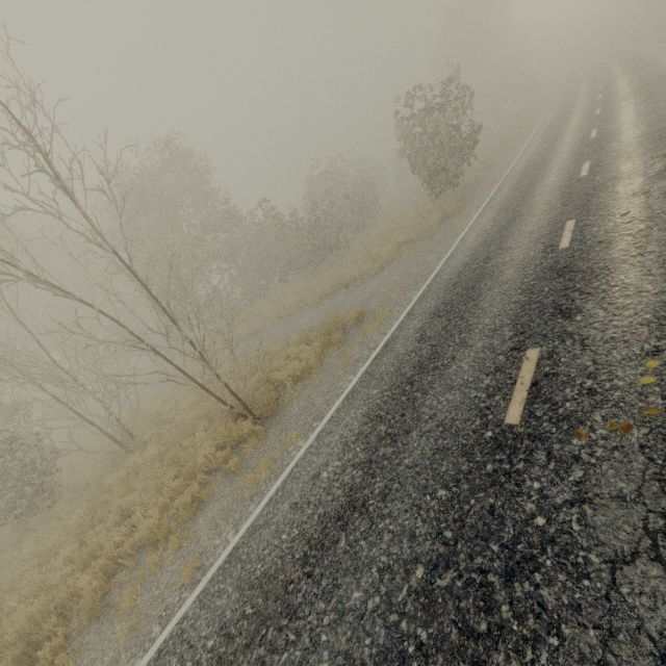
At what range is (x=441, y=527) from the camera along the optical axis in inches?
140

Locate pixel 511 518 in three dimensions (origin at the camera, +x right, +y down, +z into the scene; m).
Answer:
(1.75, 1.82, 3.26)

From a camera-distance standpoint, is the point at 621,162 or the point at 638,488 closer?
the point at 638,488

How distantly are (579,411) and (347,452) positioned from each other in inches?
129

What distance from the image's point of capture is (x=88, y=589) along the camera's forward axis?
20.1ft

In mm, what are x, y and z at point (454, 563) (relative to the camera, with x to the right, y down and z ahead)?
(1167, 2219, 3205)

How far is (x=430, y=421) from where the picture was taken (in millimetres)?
4980

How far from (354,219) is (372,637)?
2766 centimetres

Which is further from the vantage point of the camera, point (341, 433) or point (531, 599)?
point (341, 433)

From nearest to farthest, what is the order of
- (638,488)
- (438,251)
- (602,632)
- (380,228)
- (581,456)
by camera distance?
(602,632), (638,488), (581,456), (438,251), (380,228)

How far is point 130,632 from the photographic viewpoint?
201 inches

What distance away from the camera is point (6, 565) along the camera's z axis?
9797 millimetres

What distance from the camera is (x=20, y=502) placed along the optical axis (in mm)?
10781

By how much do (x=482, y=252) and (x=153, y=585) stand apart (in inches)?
419

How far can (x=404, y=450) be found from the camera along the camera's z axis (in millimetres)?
4797

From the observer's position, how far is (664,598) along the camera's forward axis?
2.32 meters

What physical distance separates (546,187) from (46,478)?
19.8m

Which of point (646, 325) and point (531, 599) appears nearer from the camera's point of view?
point (531, 599)

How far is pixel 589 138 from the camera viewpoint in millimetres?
13234

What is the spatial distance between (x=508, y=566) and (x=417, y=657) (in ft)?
3.51

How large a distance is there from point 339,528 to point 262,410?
4568 millimetres

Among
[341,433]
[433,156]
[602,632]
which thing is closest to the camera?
[602,632]
